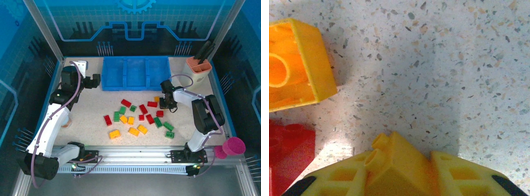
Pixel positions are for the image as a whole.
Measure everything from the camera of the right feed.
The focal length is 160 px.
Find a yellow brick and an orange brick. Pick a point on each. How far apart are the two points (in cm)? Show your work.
Yellow brick: at (391, 149), depth ≈ 7.4 cm
Orange brick: at (293, 65), depth ≈ 6.5 cm
Offset across the image ≈ 5.4 cm
Depth offset = 7.4 - 6.5 = 0.9 cm
Distance = sqrt(offset across the image^2 + depth offset^2) = sqrt(5.4^2 + 0.9^2) = 5.5 cm
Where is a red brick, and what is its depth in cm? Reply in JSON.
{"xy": [285, 151], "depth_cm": 7.5}
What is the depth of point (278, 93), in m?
0.078
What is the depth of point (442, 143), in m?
0.091
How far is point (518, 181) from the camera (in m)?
0.096
